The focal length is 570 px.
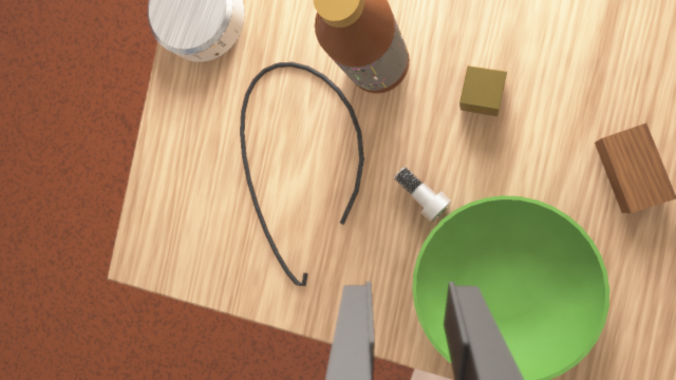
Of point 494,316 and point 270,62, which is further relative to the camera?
point 270,62

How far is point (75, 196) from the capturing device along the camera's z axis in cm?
165.5

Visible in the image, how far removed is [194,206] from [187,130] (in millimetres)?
73

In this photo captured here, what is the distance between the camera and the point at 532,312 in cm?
46.2

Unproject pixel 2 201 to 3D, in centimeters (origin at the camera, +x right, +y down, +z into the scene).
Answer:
(-101.2, 3.3, 171.3)

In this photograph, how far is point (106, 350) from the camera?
1.613m

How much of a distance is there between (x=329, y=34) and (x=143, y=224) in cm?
28.7

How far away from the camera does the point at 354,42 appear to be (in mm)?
379

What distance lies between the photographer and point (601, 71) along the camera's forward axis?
461 millimetres

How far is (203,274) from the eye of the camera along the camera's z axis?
535mm

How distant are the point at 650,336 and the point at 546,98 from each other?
0.205 m

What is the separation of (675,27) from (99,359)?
63.85 inches

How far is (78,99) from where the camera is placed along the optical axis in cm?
166.4

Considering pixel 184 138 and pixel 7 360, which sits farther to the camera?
pixel 7 360

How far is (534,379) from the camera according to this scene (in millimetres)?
428

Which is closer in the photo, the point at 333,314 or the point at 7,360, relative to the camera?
the point at 333,314

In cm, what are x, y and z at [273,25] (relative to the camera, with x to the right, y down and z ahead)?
(-6.0, -15.3, 52.8)
